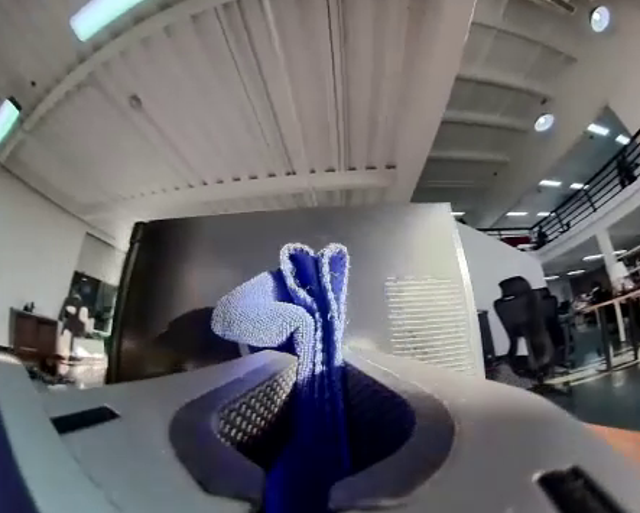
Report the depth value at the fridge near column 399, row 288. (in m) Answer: 0.173m
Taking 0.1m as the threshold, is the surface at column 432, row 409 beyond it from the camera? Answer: No
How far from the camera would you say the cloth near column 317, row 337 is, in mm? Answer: 98mm
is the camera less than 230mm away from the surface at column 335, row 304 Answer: Yes
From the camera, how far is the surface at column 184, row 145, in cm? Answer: 204.8cm
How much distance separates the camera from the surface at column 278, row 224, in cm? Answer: 20.7cm
